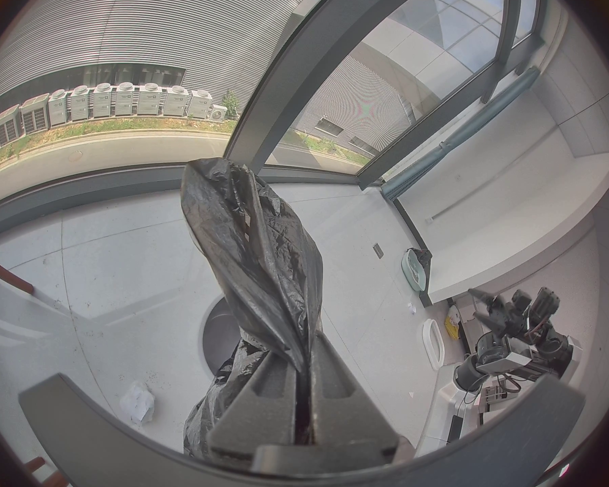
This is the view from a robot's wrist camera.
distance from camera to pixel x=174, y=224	50 centimeters
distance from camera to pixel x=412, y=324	122 centimeters
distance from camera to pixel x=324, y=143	99 centimeters
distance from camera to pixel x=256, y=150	53 centimeters
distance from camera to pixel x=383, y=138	130 centimeters
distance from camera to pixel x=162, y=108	33 centimeters
